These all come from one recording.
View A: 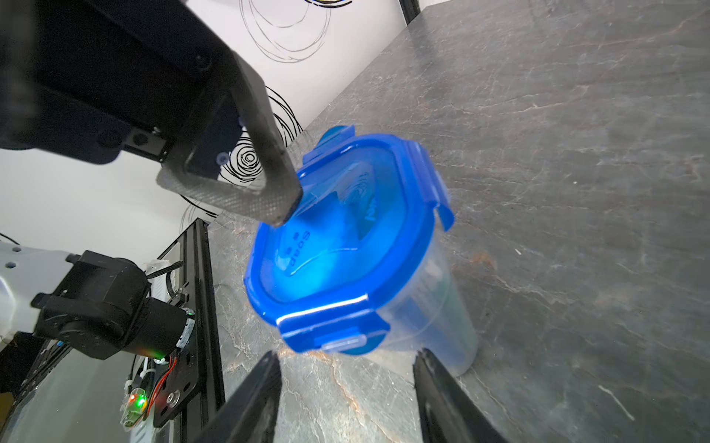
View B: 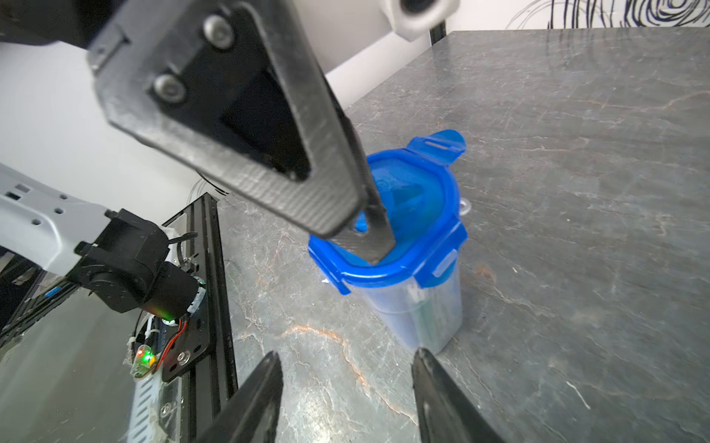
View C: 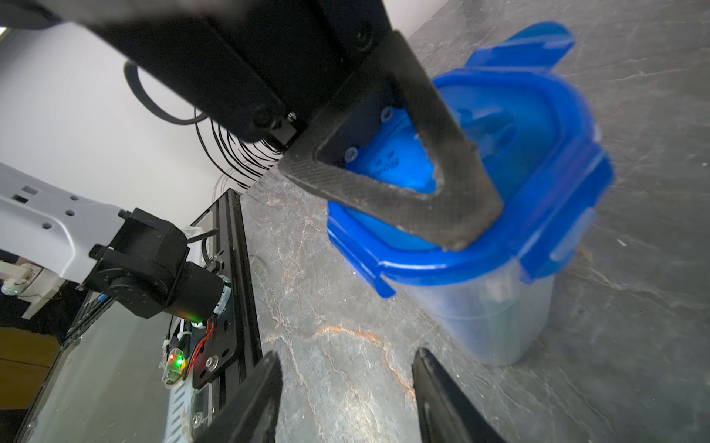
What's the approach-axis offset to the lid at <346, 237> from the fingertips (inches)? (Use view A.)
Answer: 0.5 inches
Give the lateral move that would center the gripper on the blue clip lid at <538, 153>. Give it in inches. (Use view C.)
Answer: Right by 2.1 inches
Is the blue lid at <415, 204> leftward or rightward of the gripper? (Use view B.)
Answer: Right
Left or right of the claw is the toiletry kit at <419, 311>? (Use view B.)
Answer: Right
